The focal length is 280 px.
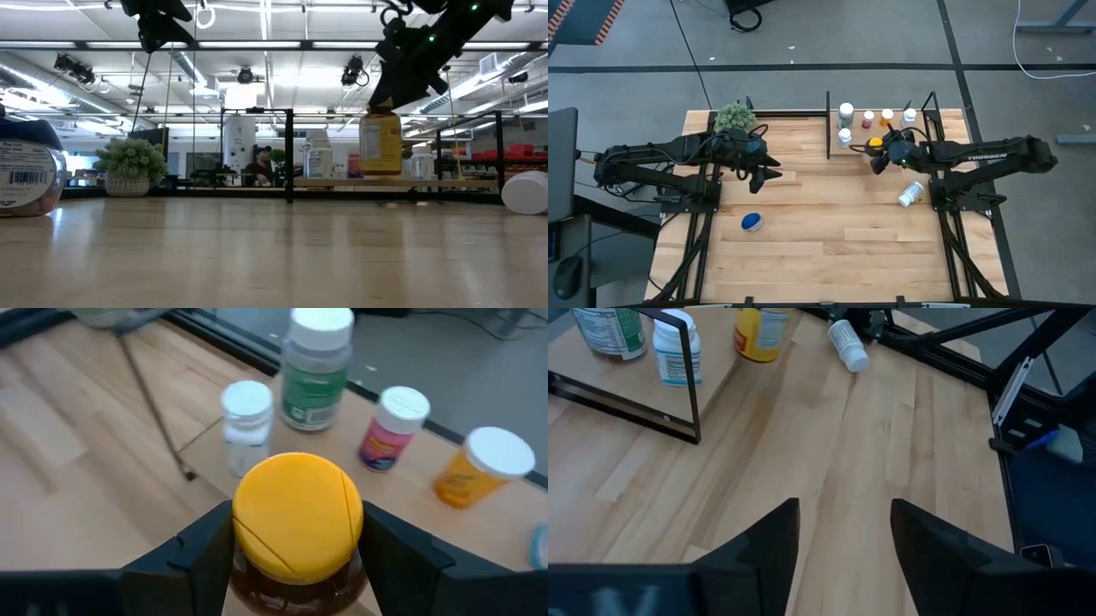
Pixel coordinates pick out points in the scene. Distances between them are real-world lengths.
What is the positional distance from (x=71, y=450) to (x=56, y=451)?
0.70 inches

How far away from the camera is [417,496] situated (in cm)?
26.1

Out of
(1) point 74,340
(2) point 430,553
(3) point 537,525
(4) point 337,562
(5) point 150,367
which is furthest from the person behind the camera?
(1) point 74,340

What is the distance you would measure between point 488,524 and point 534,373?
2181mm

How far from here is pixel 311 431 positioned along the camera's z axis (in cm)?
30.4

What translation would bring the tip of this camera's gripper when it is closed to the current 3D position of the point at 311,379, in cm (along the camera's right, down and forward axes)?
(2.5, -9.1, 13.2)

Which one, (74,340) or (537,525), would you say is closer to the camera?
(537,525)

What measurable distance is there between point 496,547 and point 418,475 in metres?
0.085

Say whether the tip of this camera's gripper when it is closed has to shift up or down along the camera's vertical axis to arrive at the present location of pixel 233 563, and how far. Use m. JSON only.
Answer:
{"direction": "down", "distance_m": 0.019}

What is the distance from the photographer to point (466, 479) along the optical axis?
0.221 metres

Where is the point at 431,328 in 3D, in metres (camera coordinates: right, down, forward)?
(1.174, -0.992, 2.014)

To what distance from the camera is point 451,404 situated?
5.178 ft

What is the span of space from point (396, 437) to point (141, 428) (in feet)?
1.014

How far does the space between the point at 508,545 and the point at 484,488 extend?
2.38 inches

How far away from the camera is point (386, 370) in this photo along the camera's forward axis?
1745mm

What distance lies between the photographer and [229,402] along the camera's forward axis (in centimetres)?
21.2

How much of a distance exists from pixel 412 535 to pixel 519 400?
2.119 meters

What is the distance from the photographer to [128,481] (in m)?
0.321

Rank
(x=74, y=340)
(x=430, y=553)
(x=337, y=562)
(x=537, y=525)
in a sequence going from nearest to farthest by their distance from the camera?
(x=430, y=553) → (x=337, y=562) → (x=537, y=525) → (x=74, y=340)

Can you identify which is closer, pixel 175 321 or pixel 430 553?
pixel 430 553

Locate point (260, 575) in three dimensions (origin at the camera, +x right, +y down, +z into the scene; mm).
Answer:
(-4, 41, 101)

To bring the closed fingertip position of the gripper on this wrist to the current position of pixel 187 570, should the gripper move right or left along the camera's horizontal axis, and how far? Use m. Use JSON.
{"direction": "left", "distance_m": 0.028}

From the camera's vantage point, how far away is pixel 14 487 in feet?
1.037

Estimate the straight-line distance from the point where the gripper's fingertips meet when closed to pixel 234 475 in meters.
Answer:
0.169

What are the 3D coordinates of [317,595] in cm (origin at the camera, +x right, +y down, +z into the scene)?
(1.7, 5.0, 10.4)

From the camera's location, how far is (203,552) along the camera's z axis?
6.7cm

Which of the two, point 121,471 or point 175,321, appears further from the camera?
point 175,321
